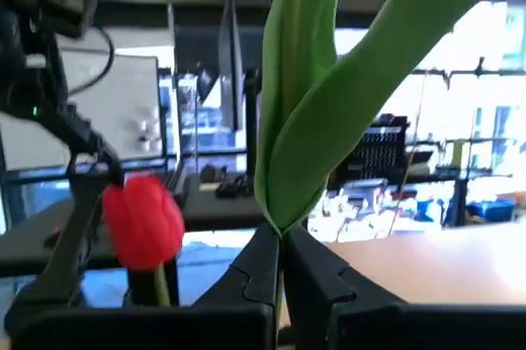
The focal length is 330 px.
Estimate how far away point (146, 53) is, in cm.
310.8
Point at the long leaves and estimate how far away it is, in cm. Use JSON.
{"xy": [297, 121], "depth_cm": 9.5}
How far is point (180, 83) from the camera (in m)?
3.224
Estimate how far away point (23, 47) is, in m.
0.335
